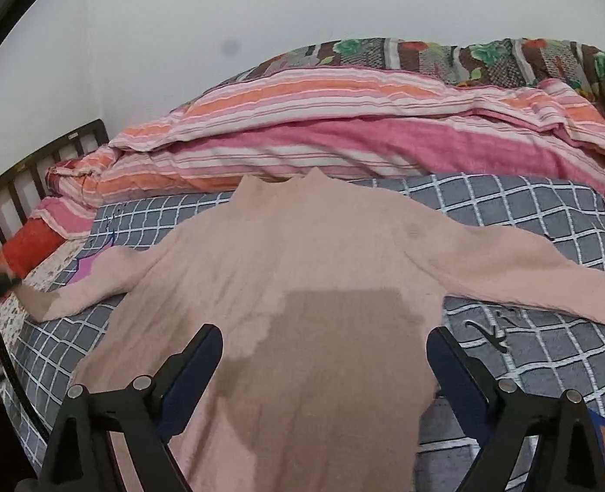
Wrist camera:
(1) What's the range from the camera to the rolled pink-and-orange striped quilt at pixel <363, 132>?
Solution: ~13.6 inches
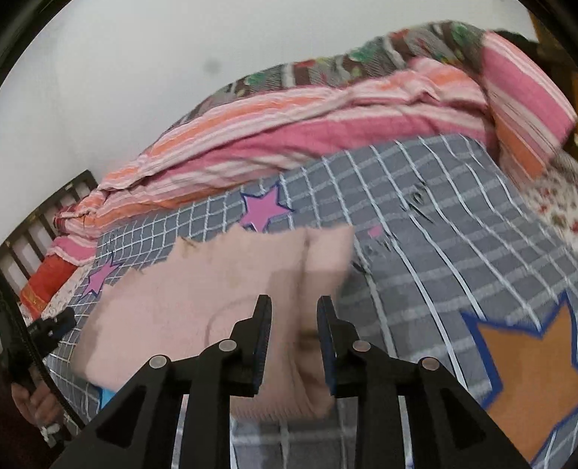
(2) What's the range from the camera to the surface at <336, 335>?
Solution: ~3.3 inches
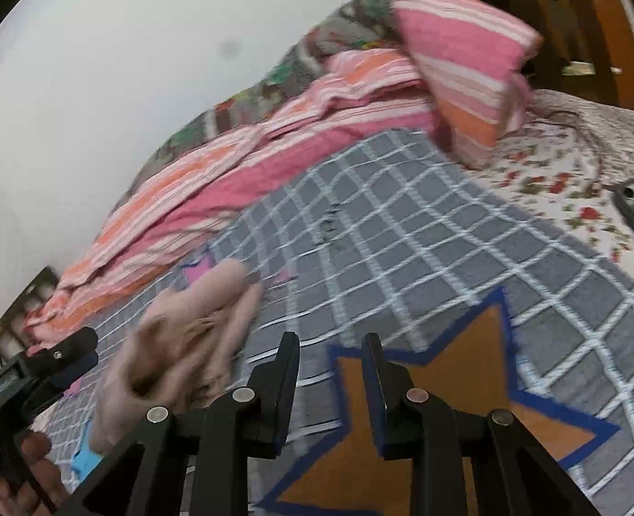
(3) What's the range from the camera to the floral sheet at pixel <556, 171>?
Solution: ~8.4 inches
